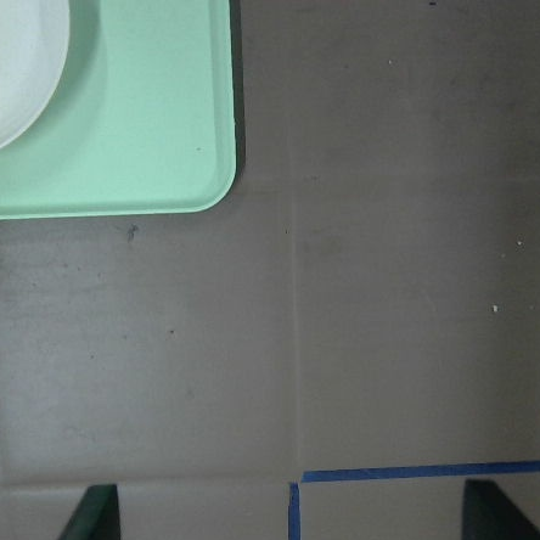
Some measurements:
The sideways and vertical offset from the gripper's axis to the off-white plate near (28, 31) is 6.5 inches to the left and 8.5 inches up.
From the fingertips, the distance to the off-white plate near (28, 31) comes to 14.6 inches.
